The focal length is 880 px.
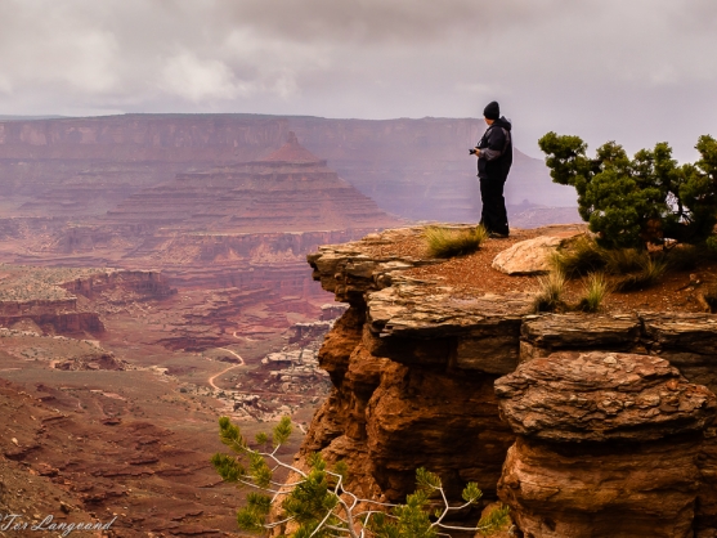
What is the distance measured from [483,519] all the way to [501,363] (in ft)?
7.18

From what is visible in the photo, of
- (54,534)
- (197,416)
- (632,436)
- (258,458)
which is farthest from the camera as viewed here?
(197,416)

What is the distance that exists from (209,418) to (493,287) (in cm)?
4289

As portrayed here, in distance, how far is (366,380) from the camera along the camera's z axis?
17.2m

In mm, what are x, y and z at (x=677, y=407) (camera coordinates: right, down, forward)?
(3744, 1623, 10378)

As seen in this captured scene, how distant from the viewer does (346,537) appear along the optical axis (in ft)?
40.2

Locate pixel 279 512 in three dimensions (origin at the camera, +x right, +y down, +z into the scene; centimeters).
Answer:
(-165, 512, 1856)

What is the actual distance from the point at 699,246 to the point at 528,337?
4232 millimetres

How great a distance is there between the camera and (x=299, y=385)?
7043cm

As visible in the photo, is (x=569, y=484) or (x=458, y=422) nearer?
(x=569, y=484)

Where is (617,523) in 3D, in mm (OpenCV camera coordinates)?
(3073, 3019, 10510)

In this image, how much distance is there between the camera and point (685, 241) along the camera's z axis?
14.6 metres

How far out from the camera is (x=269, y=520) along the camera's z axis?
64.1 feet

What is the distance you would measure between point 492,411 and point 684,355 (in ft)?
10.4

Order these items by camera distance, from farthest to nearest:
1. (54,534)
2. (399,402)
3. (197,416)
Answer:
(197,416) > (54,534) > (399,402)

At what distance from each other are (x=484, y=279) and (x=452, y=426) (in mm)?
2629

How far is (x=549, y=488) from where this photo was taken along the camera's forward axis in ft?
33.9

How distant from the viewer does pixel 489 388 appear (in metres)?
13.5

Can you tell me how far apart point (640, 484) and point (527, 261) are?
5696 millimetres

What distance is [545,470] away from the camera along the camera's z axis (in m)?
10.5

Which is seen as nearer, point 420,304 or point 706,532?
point 706,532

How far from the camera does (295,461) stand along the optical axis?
69.8 feet

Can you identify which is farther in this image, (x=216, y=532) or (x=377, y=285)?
(x=216, y=532)
